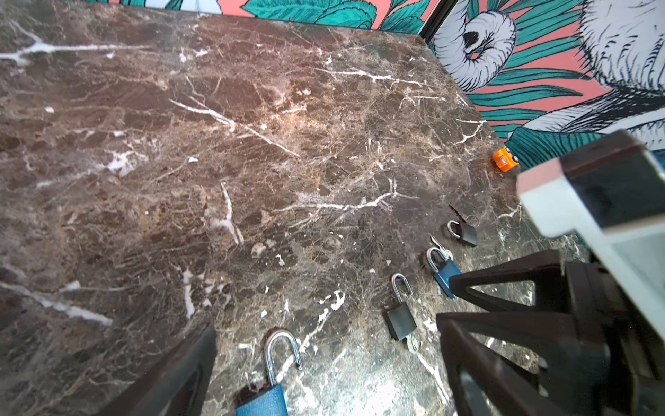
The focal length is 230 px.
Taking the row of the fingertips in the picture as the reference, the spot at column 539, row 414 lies below it.
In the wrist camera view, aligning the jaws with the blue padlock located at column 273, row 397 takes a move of 4.1 cm left and 13.2 cm down.
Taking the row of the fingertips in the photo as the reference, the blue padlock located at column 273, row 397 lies below it.
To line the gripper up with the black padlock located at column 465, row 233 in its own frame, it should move 21.7 cm right and 11.3 cm down.
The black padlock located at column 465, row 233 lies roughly 33.8 cm from the fingertips.
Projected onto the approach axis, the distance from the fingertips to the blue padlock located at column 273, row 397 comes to 4.2 cm.
